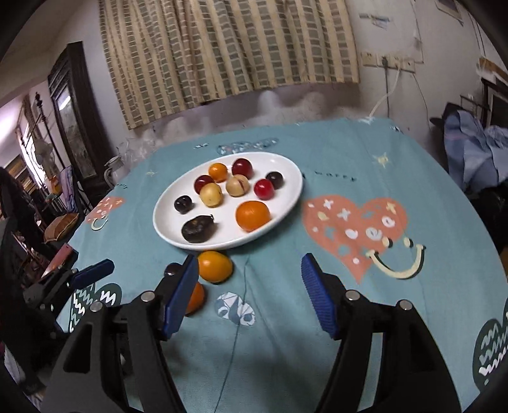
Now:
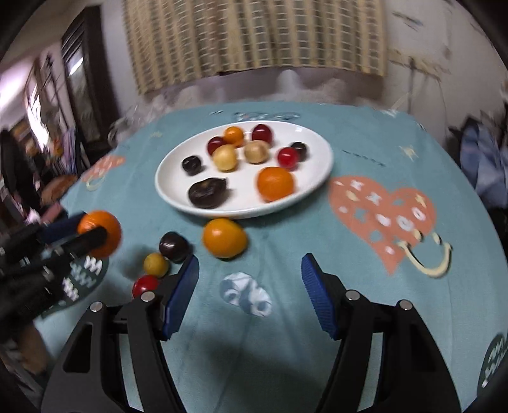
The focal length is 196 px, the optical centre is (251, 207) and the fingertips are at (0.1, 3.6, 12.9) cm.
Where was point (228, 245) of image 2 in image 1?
[217, 272]
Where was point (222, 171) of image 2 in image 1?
[209, 207]
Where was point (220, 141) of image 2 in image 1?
[205, 180]
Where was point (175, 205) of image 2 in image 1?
[172, 242]
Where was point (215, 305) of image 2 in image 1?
[210, 319]
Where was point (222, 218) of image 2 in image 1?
[211, 250]
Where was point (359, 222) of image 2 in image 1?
[329, 238]
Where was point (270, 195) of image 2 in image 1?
[249, 226]
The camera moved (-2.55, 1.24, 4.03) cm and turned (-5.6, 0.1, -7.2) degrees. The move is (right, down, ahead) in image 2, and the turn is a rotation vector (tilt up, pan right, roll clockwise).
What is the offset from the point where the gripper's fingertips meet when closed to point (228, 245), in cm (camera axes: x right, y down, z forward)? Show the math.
Same point in image 1: (217, 272)
Lens distortion: too large to triangulate
Depth by eye ~ 17.2 cm
Right of the camera = (x - centre x) * depth / focal length = (228 - 251) * 17.2 / 196 = -2.0 cm
Down from the camera = (y - centre y) * depth / focal length = (245 - 207) * 17.2 / 196 = 3.3 cm
From the fingertips = (right, down, depth) - fingertips = (-2.0, 3.3, 17.2) - (0.1, 3.6, 12.9) = (-2.1, -0.3, 4.3) cm
Between the fingers? no
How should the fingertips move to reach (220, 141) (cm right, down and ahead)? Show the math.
Same point in image 1: (205, 180)
Lens distortion: too large to triangulate
Depth by eye ~ 29.4 cm
Right of the camera ~ -4.8 cm
Down from the camera ~ -10.4 cm
From the fingertips = (right, down, depth) - fingertips = (-4.8, -10.4, 29.4) - (0.1, 3.6, 12.9) = (-4.9, -14.0, 16.5) cm
Between the fingers? no
